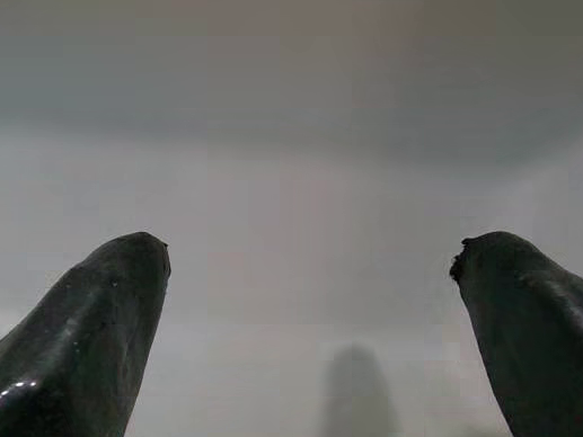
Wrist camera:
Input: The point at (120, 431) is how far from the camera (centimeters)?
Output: 7.4
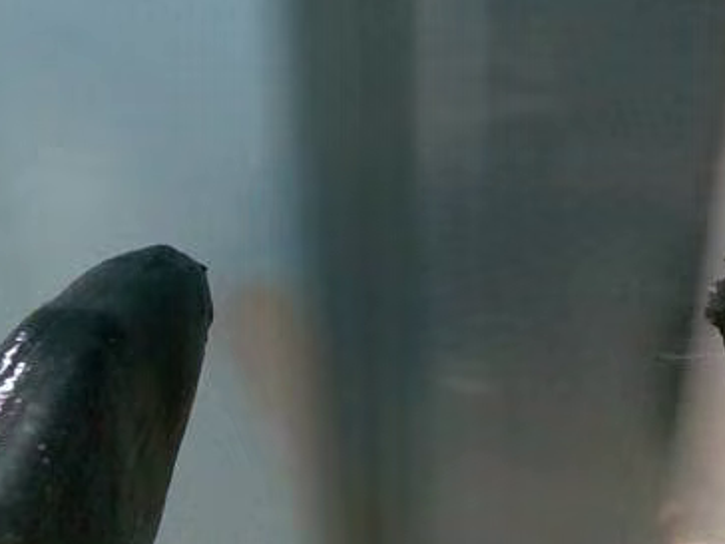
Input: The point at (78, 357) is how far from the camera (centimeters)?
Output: 7.0
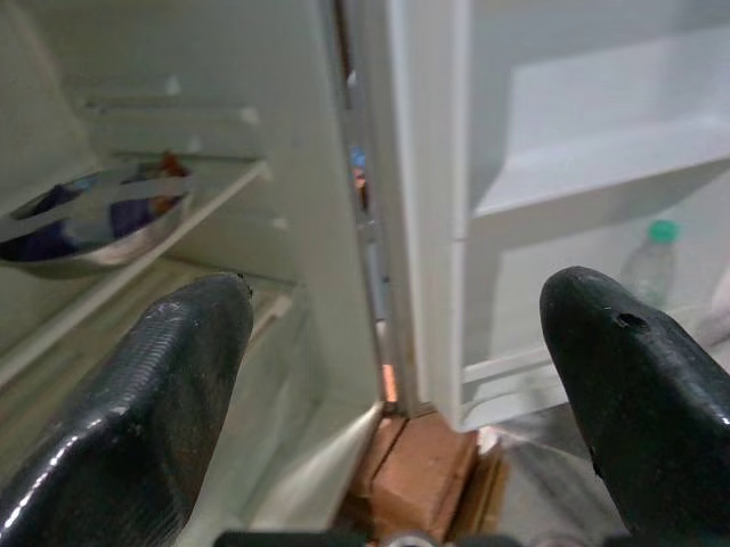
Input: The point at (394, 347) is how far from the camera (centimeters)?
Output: 62.0
